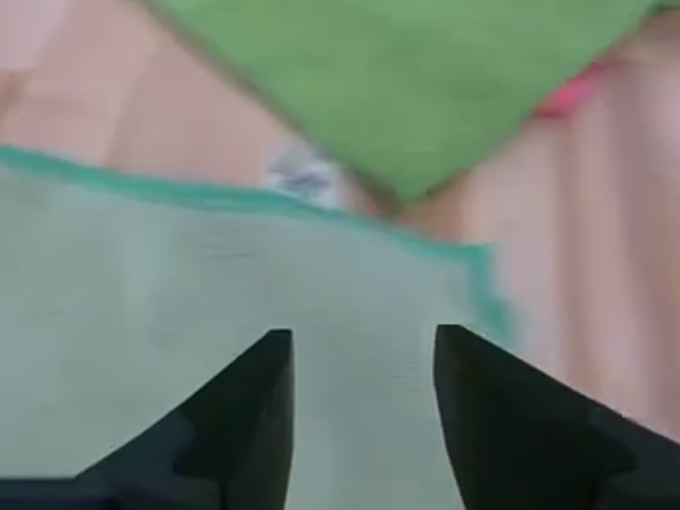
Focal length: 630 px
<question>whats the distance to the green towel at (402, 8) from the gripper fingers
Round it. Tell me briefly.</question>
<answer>20 cm from the fingertips.</answer>
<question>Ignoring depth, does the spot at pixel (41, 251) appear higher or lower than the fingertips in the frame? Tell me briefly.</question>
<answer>In the frame, the spot at pixel (41, 251) appears higher than the fingertips.</answer>
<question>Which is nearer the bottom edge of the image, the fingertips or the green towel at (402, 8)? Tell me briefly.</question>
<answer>The fingertips are closer to the bottom edge than the green towel at (402, 8).</answer>
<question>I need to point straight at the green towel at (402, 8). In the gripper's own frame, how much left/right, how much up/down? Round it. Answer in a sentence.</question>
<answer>Move 3 cm to the right and 6 cm up.</answer>
